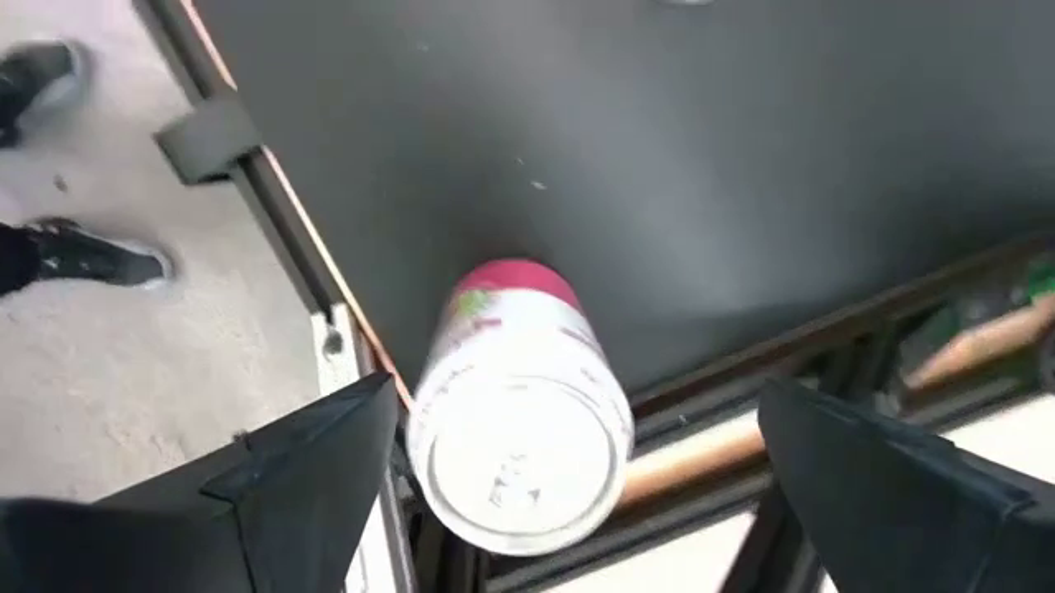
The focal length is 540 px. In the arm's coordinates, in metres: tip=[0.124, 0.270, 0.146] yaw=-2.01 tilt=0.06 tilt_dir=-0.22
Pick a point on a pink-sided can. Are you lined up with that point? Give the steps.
Pink-sided can: pixel (520, 410)
Going straight down, the gripper lands at: (556, 244)
Offset right in the picture ≈ -0.013 m
Offset up in the picture ≈ -0.018 m
Picture right, in the arm's axes = (cos(yaw), sin(yaw)) = (cos(-2.01), sin(-2.01)) = (-0.425, -0.905)
Picture up, in the arm's axes = (-sin(yaw), cos(yaw)) = (0.905, -0.425)
Move = offset right * picture right + offset up * picture up = -0.013 * (-0.425, -0.905) + (-0.018) * (0.905, -0.425) = (-0.011, 0.019) m
New position = tip + move = (0.124, 0.270) + (-0.011, 0.019) = (0.113, 0.289) m
Length of the move = sqrt((-0.011)^2 + 0.019^2) = 0.022 m
Lined up (within 0.02 m)? 0.022 >= 0.02, so no
